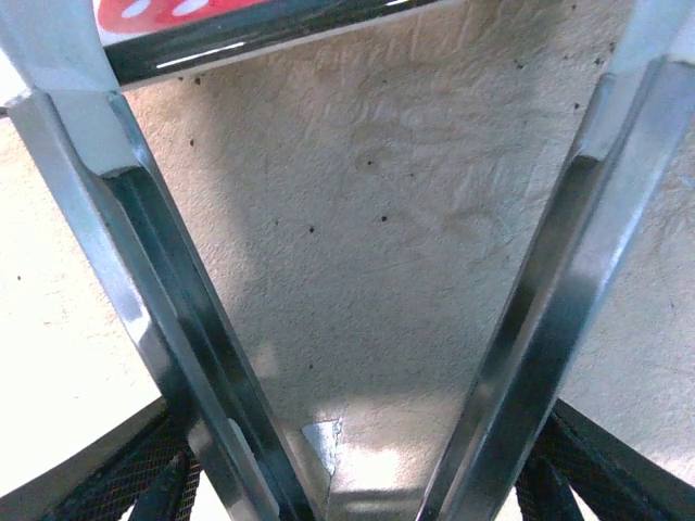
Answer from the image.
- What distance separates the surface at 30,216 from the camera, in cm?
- 9 cm
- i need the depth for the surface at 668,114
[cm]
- 5 cm
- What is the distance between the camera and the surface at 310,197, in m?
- 0.09 m
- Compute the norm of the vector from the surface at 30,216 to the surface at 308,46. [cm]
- 7 cm
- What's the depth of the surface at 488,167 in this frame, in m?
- 0.09 m
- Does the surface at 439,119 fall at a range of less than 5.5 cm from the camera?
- nope
